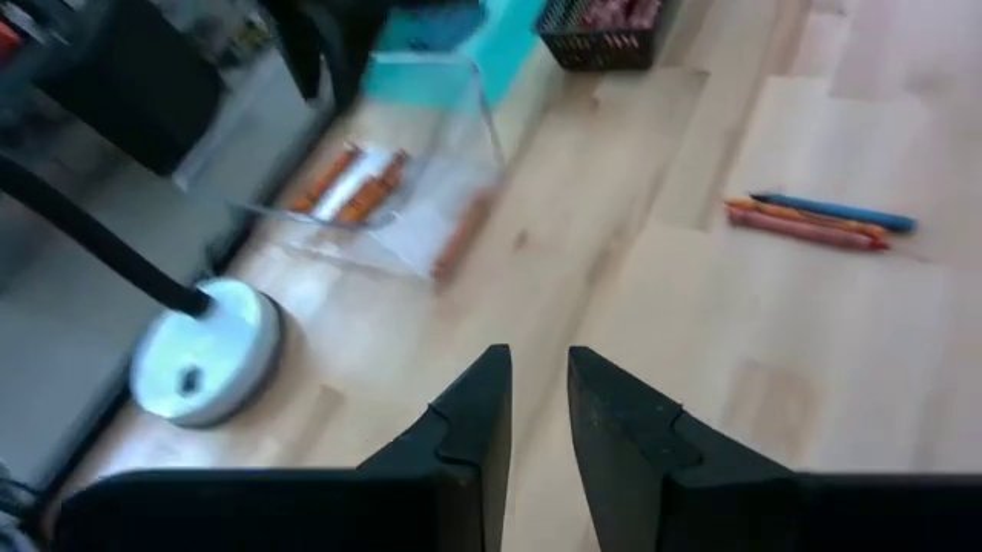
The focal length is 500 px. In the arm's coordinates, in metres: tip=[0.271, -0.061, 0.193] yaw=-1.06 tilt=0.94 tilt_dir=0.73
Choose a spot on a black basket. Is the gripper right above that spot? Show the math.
Black basket: at (588, 48)
Where the gripper would land: (618, 502)
Gap right in the picture ≈ 0.023 m (measured in the arm's xy plane; from this camera angle, the point appears left of the landing spot)
Gap up in the picture ≈ 0.354 m
Picture right, in the arm's axes = (cos(yaw), sin(yaw)) = (cos(-1.06), sin(-1.06)) = (0.489, -0.872)
Picture up, in the arm's axes = (-sin(yaw), cos(yaw)) = (0.872, 0.489)
Move = gap right · picture right + gap up · picture up = 0.023 · (0.489, -0.872) + 0.354 · (0.872, 0.489) = (0.320, 0.153) m
Target = tip + move = (0.271, -0.061) + (0.320, 0.153) = (0.591, 0.092) m
Length of the move = √(0.320² + 0.153²) = 0.355 m
Lined up (within 0.02 m)? 0.355 ≥ 0.02, so no
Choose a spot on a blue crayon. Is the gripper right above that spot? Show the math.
Blue crayon: at (901, 224)
Where the gripper would land: (618, 502)
Gap right in the picture ≈ 0.185 m
Gap up in the picture ≈ 0.143 m
Picture right, in the arm's axes = (cos(yaw), sin(yaw)) = (cos(-1.06), sin(-1.06)) = (0.489, -0.872)
Picture up, in the arm's axes = (-sin(yaw), cos(yaw)) = (0.872, 0.489)
Move = gap right · picture right + gap up · picture up = 0.185 · (0.489, -0.872) + 0.143 · (0.872, 0.489) = (0.215, -0.091) m
Target = tip + move = (0.271, -0.061) + (0.215, -0.091) = (0.486, -0.152) m
Length of the move = √(0.215² + (-0.091)²) = 0.233 m
Lined up (within 0.02 m)? 0.233 ≥ 0.02, so no
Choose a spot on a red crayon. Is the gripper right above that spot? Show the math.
Red crayon: at (823, 235)
Where the gripper would land: (618, 502)
Gap right in the picture ≈ 0.144 m
Gap up in the picture ≈ 0.145 m
Picture right, in the arm's axes = (cos(yaw), sin(yaw)) = (cos(-1.06), sin(-1.06)) = (0.489, -0.872)
Picture up, in the arm's axes = (-sin(yaw), cos(yaw)) = (0.872, 0.489)
Move = gap right · picture right + gap up · picture up = 0.144 · (0.489, -0.872) + 0.145 · (0.872, 0.489) = (0.197, -0.055) m
Target = tip + move = (0.271, -0.061) + (0.197, -0.055) = (0.468, -0.116) m
Length of the move = √(0.197² + (-0.055)²) = 0.205 m
Lined up (within 0.02 m)? 0.205 ≥ 0.02, so no
